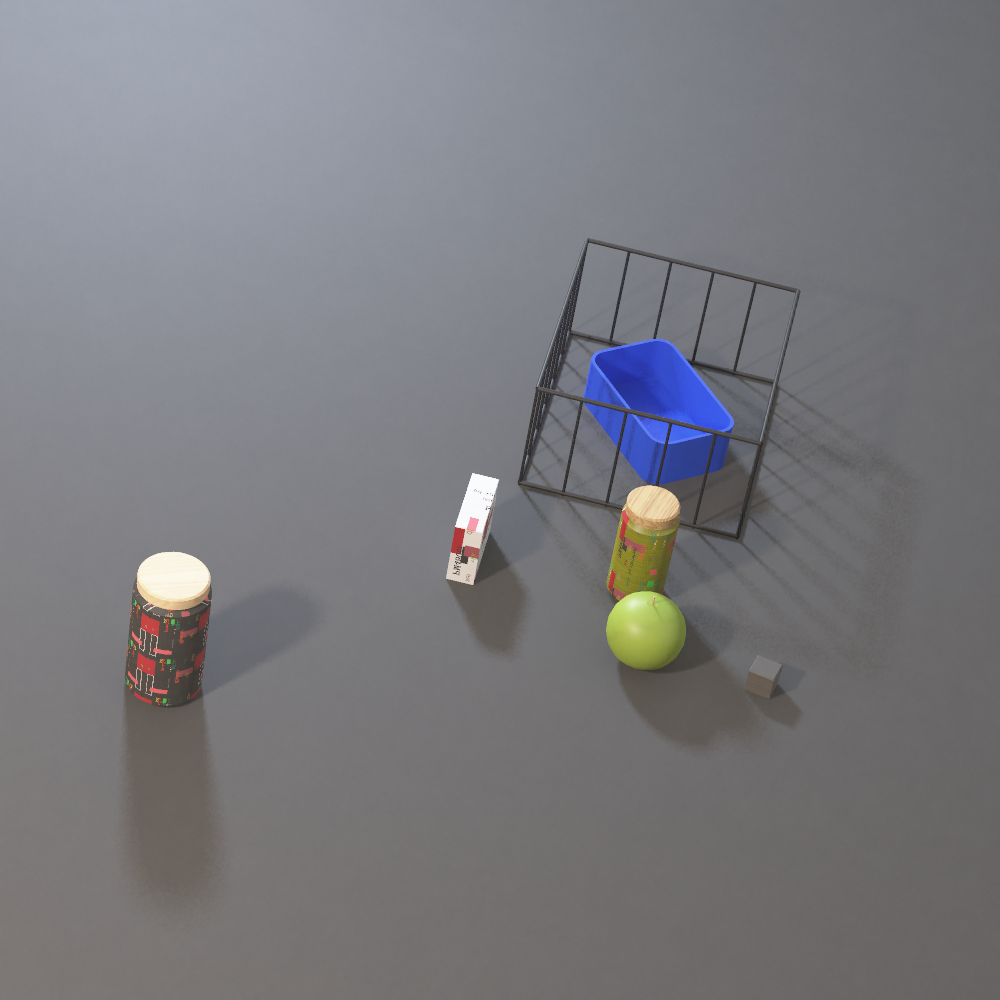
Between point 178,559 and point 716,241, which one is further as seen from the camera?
point 716,241

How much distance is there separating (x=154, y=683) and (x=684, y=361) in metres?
0.79

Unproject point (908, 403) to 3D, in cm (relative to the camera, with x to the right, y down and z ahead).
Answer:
(46.8, -11.1, 386.8)

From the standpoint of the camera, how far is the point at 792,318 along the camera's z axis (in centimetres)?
372.7

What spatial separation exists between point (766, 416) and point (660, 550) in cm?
21.1

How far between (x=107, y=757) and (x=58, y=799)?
0.244ft

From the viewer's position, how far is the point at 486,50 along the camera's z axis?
428.9cm

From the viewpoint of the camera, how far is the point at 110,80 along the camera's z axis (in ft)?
13.53

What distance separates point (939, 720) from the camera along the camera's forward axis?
347.9 cm

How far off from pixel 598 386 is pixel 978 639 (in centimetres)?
51.1

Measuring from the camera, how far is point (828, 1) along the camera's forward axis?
4.49 metres

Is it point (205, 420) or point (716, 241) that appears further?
point (716, 241)

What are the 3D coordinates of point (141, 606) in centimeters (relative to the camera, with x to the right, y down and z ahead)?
(-34.6, 10.3, 325.8)

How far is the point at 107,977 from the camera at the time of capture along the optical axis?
120.89 inches

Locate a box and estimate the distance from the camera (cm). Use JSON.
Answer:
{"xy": [472, 529], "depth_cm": 348.6}

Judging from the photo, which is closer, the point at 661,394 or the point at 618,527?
the point at 618,527

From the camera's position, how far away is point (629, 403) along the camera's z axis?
12.440ft

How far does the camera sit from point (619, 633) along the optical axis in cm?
343.4
